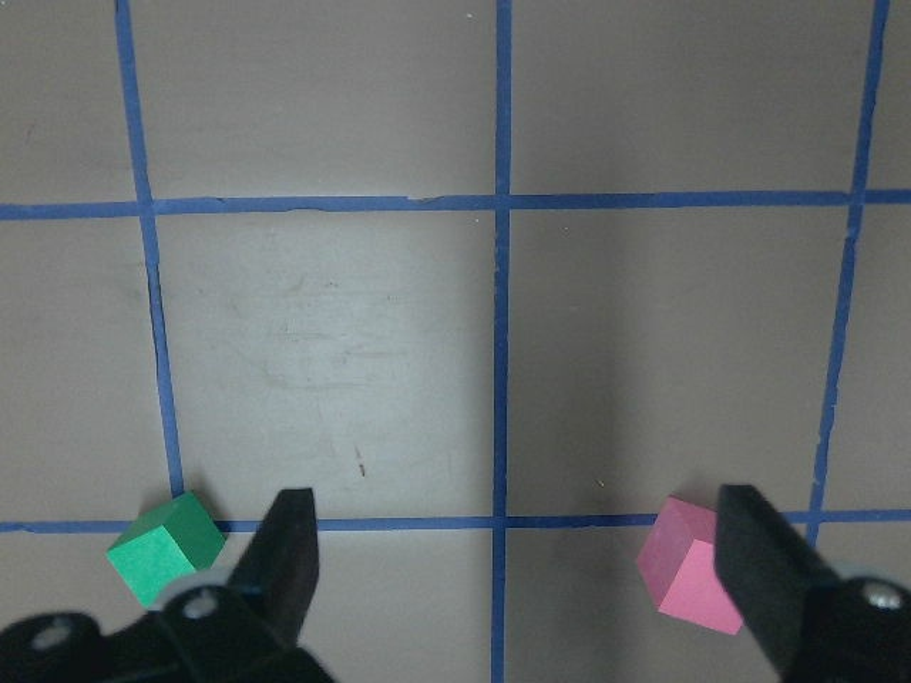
**Question:** Getting the pink cube at (x=675, y=561) to the green cube at (x=175, y=539) means moving it which way on screen, right or left?
**Answer:** left

**Question:** Along the gripper's pointing axis, does a displacement of 0.64 m leave the fingertips short of the plane level with the pink cube at (x=675, y=561)?
**Answer:** no

**Question:** What's the vertical direction in the image for the gripper to retreat from the green cube at (x=175, y=539)?
**Answer:** up

**Question:** In this image, which way should the gripper move vertically to get closer to the pink cube at (x=675, y=561)? Answer up or down.
**Answer:** down

